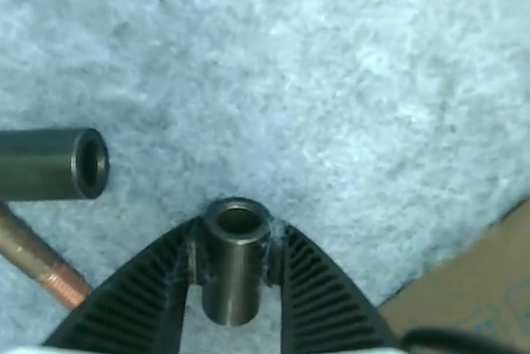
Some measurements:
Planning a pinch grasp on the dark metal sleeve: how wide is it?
1.5 cm
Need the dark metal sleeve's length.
3.7 cm
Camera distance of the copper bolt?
11.9 cm
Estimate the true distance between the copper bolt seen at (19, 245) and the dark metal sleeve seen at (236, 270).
6.3 cm
